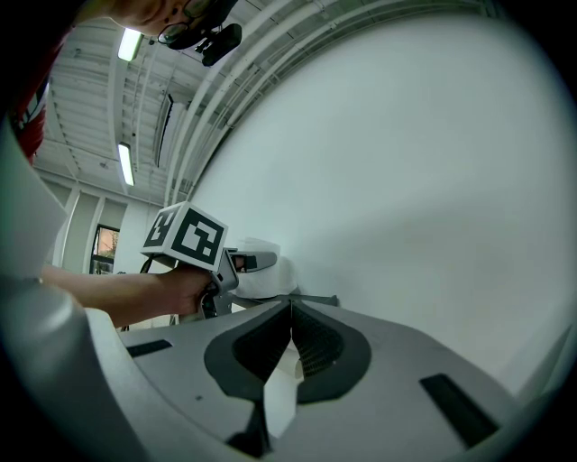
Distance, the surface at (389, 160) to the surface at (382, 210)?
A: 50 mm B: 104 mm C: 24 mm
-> B
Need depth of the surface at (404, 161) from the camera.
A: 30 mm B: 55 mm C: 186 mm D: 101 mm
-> C
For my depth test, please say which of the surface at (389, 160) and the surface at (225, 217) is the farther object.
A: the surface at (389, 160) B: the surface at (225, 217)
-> B
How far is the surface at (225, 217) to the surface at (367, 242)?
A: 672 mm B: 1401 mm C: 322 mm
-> A
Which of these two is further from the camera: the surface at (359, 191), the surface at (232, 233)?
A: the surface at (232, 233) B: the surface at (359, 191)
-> A
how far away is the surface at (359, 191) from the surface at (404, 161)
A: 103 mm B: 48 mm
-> A
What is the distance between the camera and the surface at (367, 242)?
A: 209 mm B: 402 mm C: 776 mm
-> A
